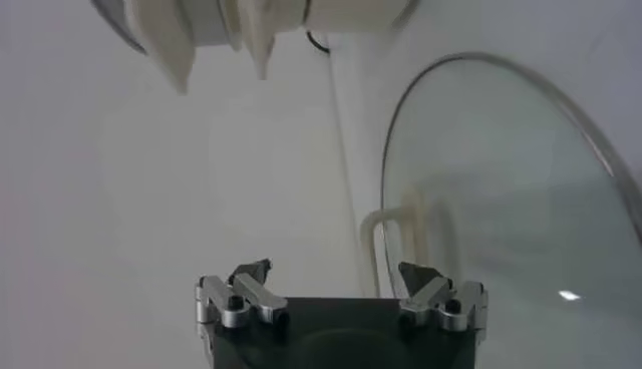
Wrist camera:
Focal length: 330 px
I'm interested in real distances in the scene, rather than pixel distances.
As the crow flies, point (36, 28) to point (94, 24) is 8.7 cm.
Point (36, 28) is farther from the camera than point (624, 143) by 40.5 cm.
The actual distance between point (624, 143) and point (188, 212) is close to 52.4 cm.
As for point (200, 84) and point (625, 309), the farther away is point (200, 84).
